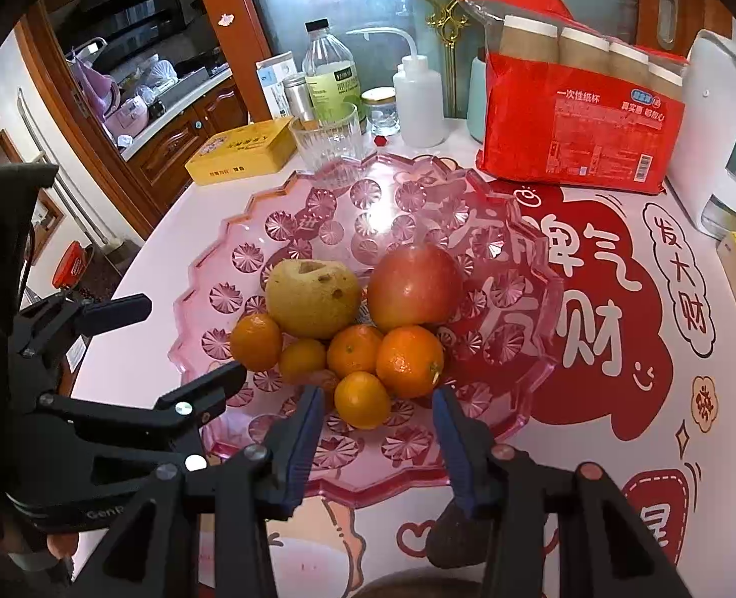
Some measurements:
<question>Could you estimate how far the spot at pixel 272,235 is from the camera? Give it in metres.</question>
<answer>0.272 m.</answer>
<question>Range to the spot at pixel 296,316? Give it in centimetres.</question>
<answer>20.5 cm.</answer>
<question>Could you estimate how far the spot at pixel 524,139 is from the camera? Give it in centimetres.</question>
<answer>26.5 cm.</answer>
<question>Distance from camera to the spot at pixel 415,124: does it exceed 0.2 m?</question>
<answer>Yes.</answer>
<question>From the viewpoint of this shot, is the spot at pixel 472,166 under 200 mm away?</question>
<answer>No.</answer>
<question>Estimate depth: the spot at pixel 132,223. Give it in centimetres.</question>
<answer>93.3 cm.</answer>
